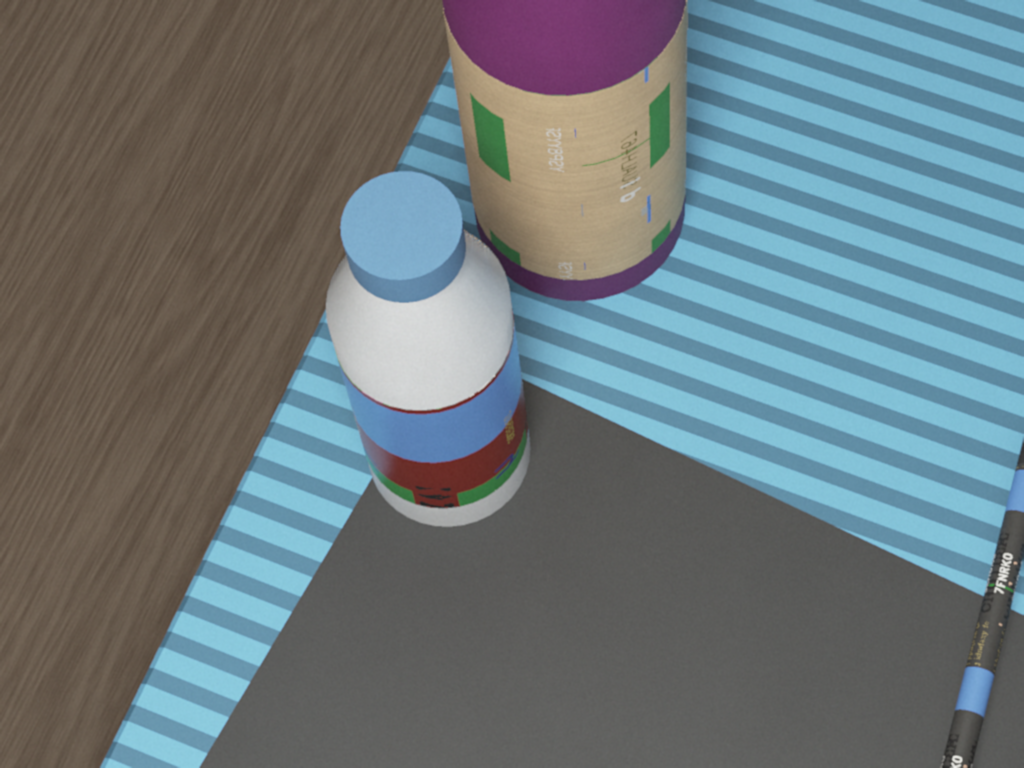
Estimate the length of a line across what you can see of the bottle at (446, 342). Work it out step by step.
Physical span ~ 4.8 cm
Endpoints: (341, 372), (514, 324)
Apparent span = sqrt((514 - 341)**2 + (372 - 324)**2) = 180 px
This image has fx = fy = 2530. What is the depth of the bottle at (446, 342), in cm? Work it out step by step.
Distance = focal length * physical span / apparent span = 2530 * 4.8 / 180 = 67.5 cm
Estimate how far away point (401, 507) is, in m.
0.74
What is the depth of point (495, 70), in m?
0.66
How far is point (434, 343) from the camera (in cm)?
64.3
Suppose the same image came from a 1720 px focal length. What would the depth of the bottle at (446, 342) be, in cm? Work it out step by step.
Distance = focal length * physical span / apparent span = 1720 * 4.8 / 180 = 45.9 cm
